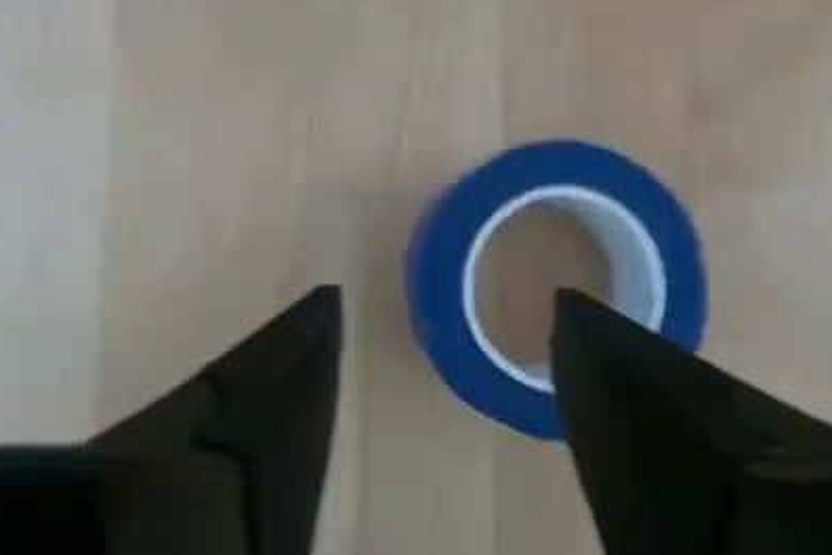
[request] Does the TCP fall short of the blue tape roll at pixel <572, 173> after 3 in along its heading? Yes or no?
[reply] no
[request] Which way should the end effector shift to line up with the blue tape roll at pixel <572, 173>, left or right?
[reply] right
